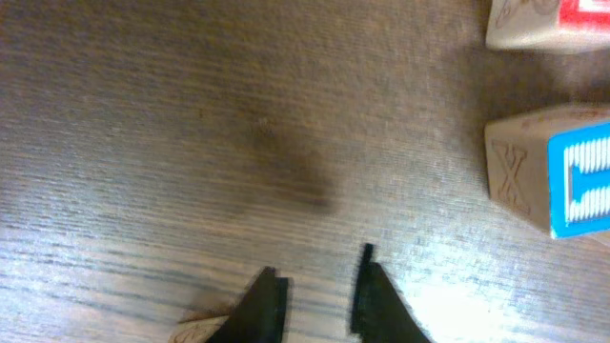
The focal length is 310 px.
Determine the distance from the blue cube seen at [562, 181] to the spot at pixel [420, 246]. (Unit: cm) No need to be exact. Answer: Somewhere around 5 cm.
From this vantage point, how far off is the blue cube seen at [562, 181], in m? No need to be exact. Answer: Estimated at 0.08 m.
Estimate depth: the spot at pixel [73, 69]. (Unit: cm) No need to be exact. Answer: 11 cm.
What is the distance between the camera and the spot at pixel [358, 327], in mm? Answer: Close to 84 mm.
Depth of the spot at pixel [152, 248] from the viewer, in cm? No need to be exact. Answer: About 12 cm from the camera.
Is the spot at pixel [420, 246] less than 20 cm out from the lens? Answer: yes
